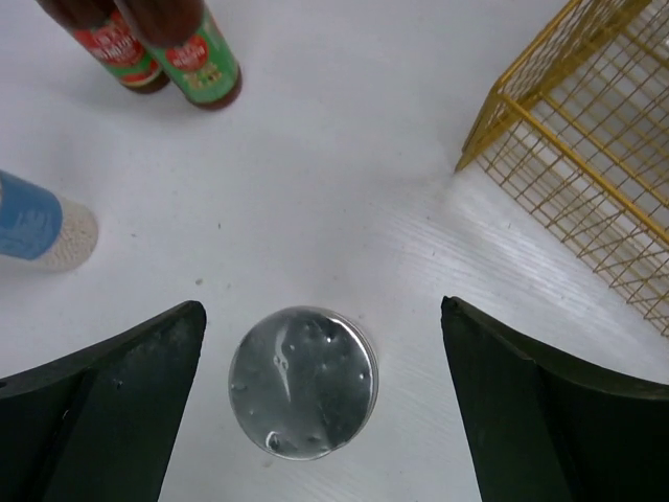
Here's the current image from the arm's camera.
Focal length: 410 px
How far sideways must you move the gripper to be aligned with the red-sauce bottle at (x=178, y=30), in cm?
left by 9.5 cm
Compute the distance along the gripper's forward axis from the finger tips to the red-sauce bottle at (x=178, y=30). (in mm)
approx. 197 mm
